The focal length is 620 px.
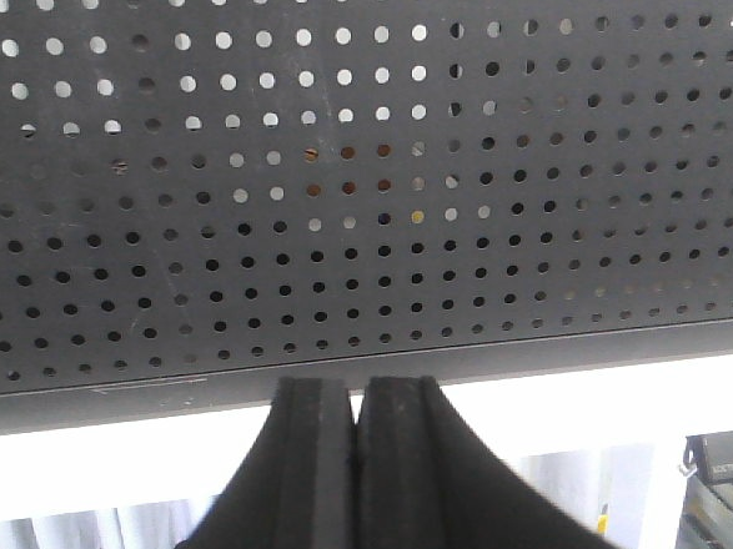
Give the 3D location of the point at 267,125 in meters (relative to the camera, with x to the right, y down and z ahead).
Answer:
(-0.042, -0.063, 0.259)

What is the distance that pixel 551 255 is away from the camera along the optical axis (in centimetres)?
30.8

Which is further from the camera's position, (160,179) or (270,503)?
(160,179)

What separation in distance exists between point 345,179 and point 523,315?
4.69 inches

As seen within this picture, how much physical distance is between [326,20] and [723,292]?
25.1cm

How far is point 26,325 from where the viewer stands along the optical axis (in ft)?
0.922

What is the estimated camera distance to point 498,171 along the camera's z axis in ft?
0.934

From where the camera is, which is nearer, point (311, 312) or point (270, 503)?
point (270, 503)

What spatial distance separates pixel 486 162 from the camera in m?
0.282

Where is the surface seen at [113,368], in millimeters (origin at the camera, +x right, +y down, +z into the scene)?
(-121, 45, 297)

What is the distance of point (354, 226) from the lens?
11.24 inches

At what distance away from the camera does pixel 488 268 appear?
305 millimetres

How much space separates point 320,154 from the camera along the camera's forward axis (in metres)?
0.268

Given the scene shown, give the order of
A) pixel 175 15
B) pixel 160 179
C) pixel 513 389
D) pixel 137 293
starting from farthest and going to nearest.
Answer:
1. pixel 513 389
2. pixel 137 293
3. pixel 160 179
4. pixel 175 15

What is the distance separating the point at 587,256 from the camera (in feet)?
1.024

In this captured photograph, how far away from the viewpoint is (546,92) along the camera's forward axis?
274 mm

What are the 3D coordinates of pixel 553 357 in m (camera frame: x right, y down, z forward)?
(0.100, 0.044, 0.335)

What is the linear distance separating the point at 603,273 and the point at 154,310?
0.726ft

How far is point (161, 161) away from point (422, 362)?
0.527 feet

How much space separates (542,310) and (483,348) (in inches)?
1.41

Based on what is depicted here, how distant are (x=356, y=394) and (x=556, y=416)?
0.105 m

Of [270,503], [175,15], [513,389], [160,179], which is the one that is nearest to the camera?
[270,503]

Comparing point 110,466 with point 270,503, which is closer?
point 270,503
